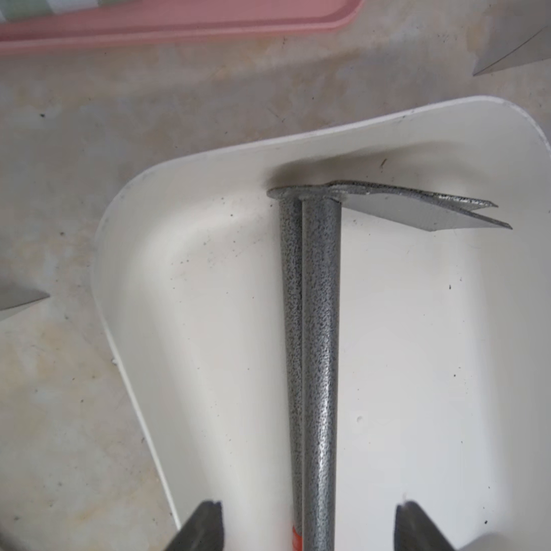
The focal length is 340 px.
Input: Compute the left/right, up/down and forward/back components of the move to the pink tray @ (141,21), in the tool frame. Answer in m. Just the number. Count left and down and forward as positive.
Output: (+0.090, -0.141, +0.186)
